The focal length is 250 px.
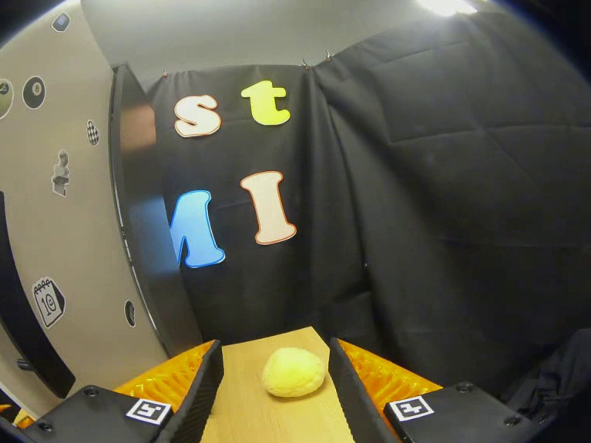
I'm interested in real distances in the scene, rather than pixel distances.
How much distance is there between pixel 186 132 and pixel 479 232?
103.6cm

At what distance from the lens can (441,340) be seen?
60.2 centimetres

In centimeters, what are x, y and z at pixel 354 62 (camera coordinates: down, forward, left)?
(-77.8, 83.0, -27.1)

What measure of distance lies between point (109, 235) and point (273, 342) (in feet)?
2.404

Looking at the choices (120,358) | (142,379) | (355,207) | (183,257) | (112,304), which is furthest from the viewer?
(355,207)

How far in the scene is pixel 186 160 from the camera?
0.806 metres

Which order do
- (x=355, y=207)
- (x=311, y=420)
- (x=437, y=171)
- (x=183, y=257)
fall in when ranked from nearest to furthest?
(x=311, y=420) → (x=437, y=171) → (x=183, y=257) → (x=355, y=207)

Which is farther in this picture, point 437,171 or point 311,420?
point 437,171

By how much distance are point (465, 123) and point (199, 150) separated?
0.903 meters

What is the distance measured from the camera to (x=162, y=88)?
768 mm

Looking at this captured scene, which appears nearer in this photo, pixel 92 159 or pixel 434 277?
pixel 92 159

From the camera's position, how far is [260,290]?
88.3 cm

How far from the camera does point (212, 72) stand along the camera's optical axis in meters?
0.878

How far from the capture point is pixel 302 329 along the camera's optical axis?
0.864 metres

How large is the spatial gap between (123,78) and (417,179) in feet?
2.701

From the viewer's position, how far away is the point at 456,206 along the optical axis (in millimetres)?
607

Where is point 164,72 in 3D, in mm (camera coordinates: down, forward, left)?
(-764, 773, 539)

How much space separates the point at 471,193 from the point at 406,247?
0.962 feet

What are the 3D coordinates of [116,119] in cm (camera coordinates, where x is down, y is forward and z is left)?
(-21.0, 30.4, 29.5)

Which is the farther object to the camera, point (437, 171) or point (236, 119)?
point (236, 119)

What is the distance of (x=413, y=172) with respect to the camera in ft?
2.337

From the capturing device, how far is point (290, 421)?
1.245 ft

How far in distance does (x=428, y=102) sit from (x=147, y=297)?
0.943 m
